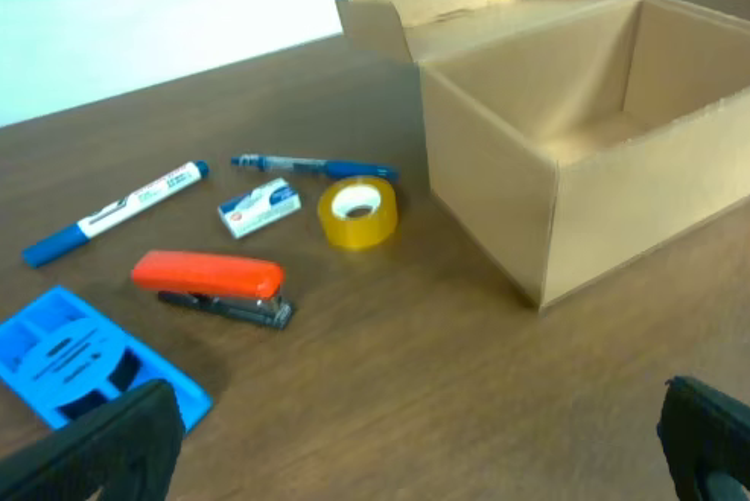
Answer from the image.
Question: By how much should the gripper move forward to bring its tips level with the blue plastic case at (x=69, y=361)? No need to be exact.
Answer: The remaining forward travel before the fingers are even with the blue plastic case is 0.13 metres.

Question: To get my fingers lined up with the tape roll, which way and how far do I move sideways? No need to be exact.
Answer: The lateral shift required before the jaws line up with the tape roll is 0.05 metres to the left.

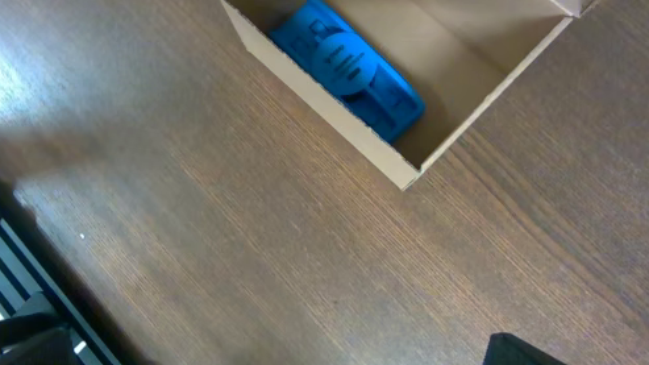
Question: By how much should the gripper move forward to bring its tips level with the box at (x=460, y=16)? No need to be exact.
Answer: The remaining forward travel before the fingers are even with the box is 0.31 metres.

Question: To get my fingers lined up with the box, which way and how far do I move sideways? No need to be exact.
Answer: The lateral shift required before the jaws line up with the box is 0.14 metres to the right.

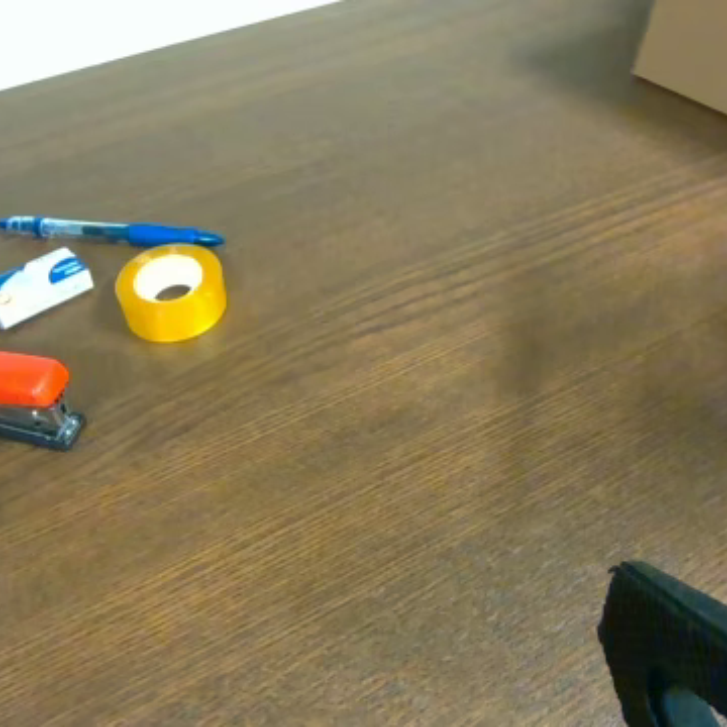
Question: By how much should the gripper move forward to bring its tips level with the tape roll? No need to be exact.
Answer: The remaining forward travel before the fingers are even with the tape roll is 0.24 metres.

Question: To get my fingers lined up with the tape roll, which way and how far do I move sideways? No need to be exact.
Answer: The lateral shift required before the jaws line up with the tape roll is 0.06 metres to the left.

